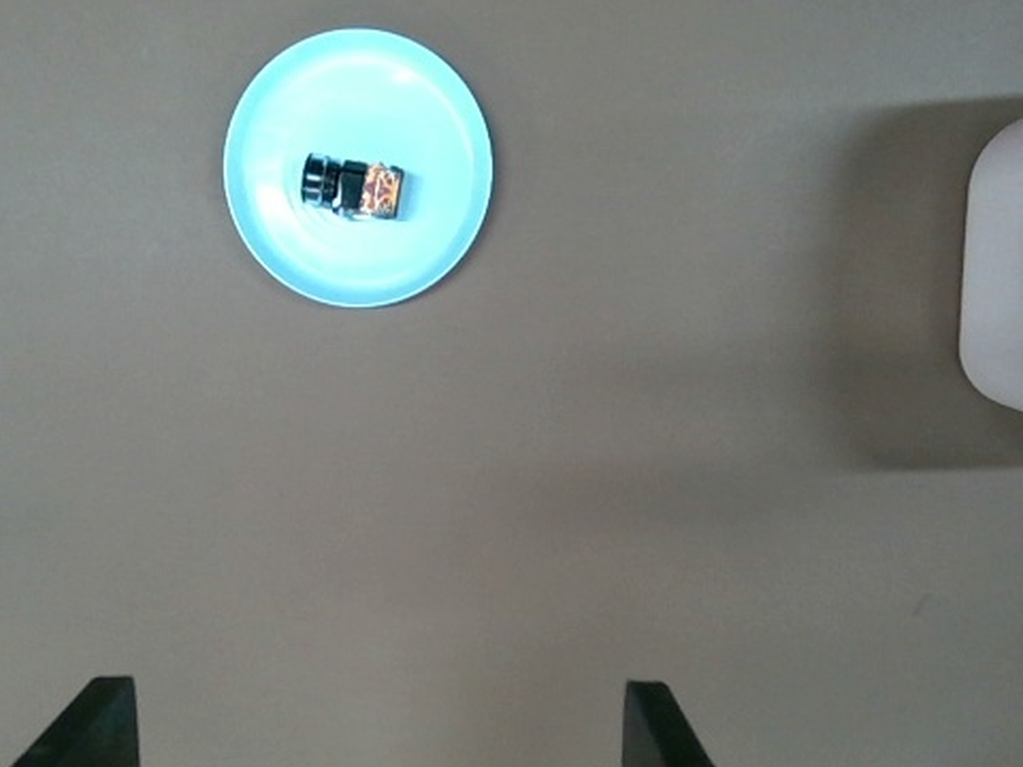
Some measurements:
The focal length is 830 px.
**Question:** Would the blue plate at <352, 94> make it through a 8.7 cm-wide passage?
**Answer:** Nope.

